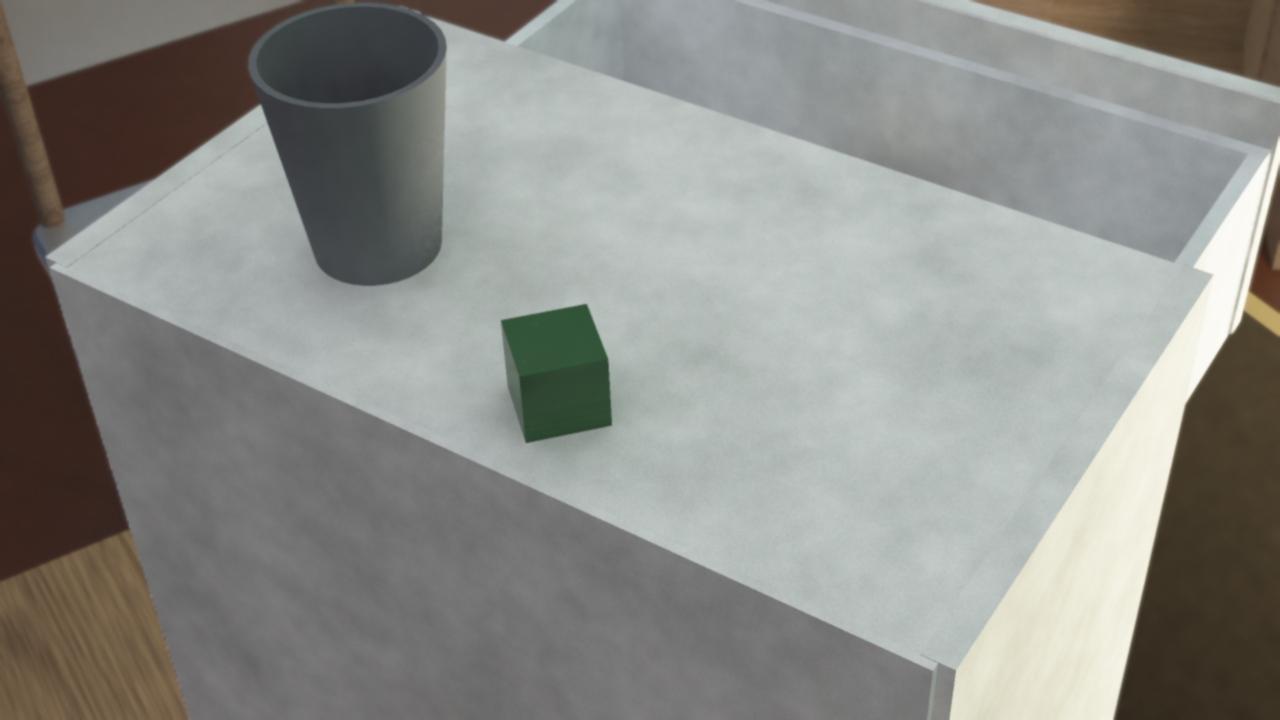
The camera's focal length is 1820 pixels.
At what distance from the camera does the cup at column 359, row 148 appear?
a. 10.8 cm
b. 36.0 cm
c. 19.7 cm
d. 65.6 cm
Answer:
d.
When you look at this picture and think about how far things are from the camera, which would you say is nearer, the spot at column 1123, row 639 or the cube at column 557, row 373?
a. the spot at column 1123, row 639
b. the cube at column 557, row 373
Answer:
b.
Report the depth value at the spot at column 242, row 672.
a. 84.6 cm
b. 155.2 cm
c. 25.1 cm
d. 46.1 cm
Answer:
a.
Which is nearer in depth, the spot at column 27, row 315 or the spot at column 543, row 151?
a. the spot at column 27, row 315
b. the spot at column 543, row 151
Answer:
b.
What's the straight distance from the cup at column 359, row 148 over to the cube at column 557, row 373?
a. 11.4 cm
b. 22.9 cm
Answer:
a.
